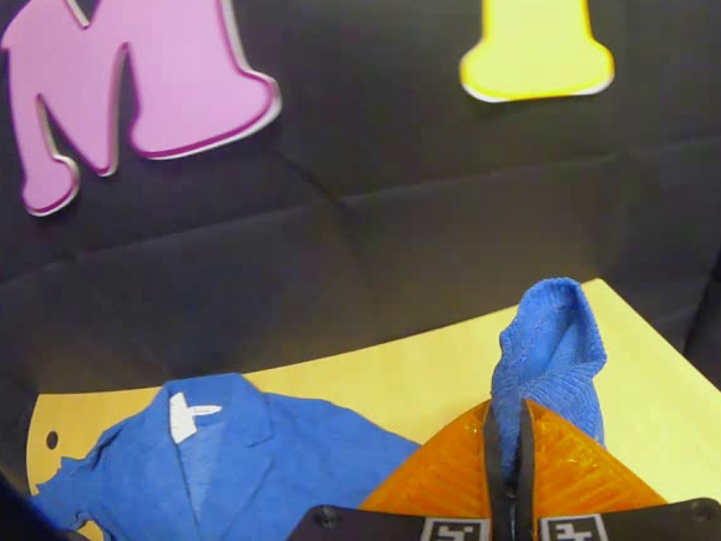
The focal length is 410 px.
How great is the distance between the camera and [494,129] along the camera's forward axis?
29.0 cm

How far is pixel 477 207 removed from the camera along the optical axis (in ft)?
1.115

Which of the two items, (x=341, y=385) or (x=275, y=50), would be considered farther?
(x=341, y=385)

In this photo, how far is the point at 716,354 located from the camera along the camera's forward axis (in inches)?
20.92

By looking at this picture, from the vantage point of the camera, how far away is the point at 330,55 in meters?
0.251

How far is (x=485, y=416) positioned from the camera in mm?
120

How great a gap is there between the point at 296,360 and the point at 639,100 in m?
0.463

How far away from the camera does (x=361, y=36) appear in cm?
24.2

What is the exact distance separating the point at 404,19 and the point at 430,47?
1.24 inches

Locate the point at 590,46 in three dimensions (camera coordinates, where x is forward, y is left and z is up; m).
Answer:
(0.237, -0.164, 0.200)

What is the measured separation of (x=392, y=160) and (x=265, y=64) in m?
0.132

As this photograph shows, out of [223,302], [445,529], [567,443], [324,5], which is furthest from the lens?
[223,302]

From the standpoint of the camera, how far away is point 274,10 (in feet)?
0.744

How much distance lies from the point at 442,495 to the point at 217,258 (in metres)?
0.330

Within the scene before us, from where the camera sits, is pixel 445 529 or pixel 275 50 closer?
pixel 445 529

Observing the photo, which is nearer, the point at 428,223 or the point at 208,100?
the point at 208,100

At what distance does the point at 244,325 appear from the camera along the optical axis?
42.8cm

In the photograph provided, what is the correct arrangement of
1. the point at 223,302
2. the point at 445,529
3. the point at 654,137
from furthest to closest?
the point at 223,302
the point at 654,137
the point at 445,529

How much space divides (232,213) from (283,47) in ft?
0.511

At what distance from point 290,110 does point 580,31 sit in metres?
0.231

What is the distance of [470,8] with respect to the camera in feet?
0.736

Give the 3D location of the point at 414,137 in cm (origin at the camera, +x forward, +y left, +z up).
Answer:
(29.6, -3.6, 11.3)

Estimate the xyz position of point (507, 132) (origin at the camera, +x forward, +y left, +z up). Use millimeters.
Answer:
(292, -111, 124)
